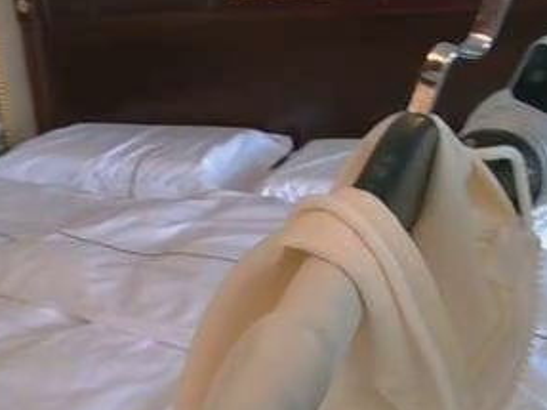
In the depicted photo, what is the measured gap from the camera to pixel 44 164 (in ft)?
6.674

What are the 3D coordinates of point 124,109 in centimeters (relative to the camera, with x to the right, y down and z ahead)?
(-46.9, -30.0, 236.4)

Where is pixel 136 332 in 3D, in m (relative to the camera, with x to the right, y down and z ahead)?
(-0.214, 0.200, 1.151)

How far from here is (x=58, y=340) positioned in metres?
1.136

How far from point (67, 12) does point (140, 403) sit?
66.78 inches

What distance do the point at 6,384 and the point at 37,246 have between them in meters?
0.431

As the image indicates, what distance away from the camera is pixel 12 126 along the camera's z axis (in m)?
2.647

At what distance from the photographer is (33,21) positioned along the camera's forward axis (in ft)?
7.905

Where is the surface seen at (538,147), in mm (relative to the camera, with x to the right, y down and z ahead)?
(177, -37, 543)

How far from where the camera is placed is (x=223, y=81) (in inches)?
85.84

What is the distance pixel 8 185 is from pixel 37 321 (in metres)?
0.785

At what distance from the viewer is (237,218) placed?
4.726 feet

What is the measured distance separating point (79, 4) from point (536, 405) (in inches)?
74.87

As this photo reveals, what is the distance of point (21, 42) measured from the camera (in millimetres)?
2463

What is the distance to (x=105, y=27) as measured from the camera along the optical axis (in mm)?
2301

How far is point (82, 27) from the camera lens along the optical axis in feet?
7.672
